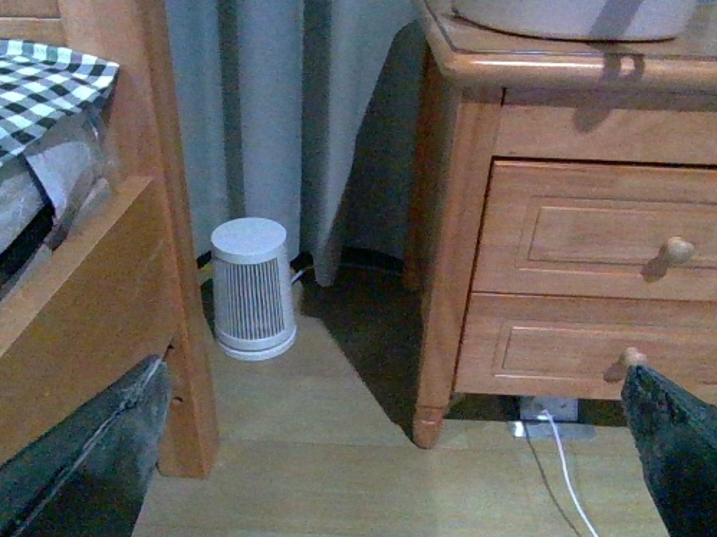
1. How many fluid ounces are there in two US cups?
16 fluid ounces
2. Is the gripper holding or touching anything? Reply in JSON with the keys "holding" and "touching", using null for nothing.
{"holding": null, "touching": null}
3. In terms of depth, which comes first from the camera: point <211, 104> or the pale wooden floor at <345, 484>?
The pale wooden floor at <345, 484> is closest.
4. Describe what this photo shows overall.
The photo shows part of a room with a wooden cabinet on the right, a wooden frame on the left and a grey-blue curtain behind them. A white cylinder with vertical slats stands on the floor by the curtain. Dark gripper fingers reach in from both lower sides of the view.
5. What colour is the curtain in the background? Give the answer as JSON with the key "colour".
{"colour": "grey-blue"}
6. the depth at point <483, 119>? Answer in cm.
It's about 48.6cm away.
